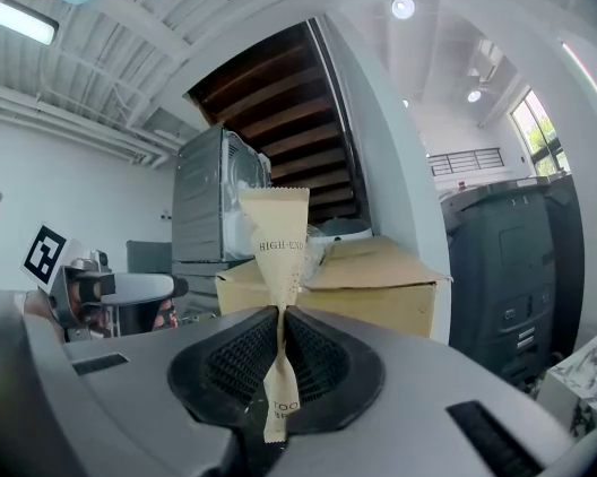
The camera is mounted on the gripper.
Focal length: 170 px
Question: delta depth the spot at pixel (169, 194) vs the spot at pixel (310, 103)? Round it.
Answer: 0.8 metres

Question: Camera-to-paper-wrapped toothbrush located at (276, 253) range? Round it.
Answer: 0.1 metres

Question: Identify the one closer to the camera: the spot at pixel (296, 224) or the spot at pixel (304, 94).
Answer: The spot at pixel (296, 224)

Question: How far away does the spot at pixel (322, 271) sit from the point where this was shot? Round it.
Answer: 0.4 metres

Question: If I'm looking through this camera, how far away is the spot at pixel (310, 106)? Round it.
Answer: 1.3 metres

